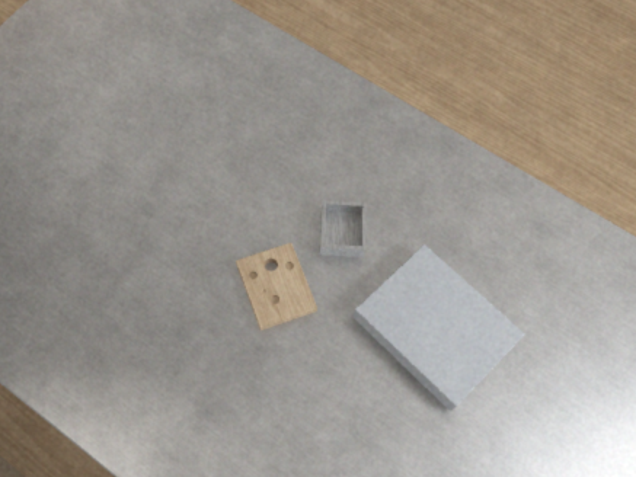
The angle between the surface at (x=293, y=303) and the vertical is 90 degrees.
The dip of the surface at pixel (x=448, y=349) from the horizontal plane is 0 degrees.
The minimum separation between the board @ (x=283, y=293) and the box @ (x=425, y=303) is 0.052m.
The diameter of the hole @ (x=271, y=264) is 0.020m.
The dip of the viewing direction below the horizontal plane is 66 degrees.
